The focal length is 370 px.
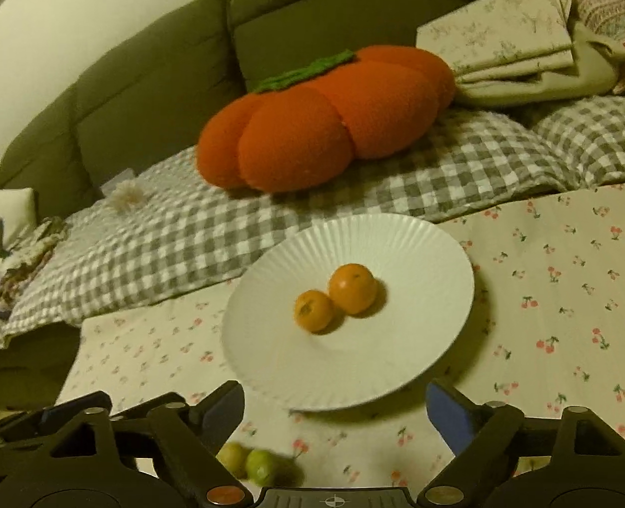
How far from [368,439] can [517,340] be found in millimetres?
130

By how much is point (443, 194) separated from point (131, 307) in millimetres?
430

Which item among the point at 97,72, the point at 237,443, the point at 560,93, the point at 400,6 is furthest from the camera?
the point at 97,72

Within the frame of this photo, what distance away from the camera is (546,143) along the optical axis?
16.95 inches

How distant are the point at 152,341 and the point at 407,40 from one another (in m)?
0.753

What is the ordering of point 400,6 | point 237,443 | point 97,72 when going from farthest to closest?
point 97,72 → point 400,6 → point 237,443

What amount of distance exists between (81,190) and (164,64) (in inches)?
18.90

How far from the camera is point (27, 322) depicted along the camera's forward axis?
1.901 feet

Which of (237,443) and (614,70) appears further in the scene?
(614,70)

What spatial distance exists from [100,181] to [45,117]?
0.399 meters

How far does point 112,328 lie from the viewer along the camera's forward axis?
47.1 centimetres

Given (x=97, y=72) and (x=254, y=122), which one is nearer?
(x=254, y=122)

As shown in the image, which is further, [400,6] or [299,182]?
[400,6]

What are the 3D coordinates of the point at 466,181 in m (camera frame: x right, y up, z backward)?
(0.160, 0.079, -0.364)

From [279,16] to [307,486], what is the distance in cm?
92.2

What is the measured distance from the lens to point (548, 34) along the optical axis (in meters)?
0.383

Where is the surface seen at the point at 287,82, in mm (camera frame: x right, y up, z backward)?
(-34, 222, -444)

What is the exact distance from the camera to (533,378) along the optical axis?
209 mm

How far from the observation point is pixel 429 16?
2.197ft

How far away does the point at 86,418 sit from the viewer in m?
0.074

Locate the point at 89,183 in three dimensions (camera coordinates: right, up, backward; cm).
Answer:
(-71.3, 24.2, -102.8)

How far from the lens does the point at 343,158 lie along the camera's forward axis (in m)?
0.383

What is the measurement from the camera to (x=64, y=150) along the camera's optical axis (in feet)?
3.233
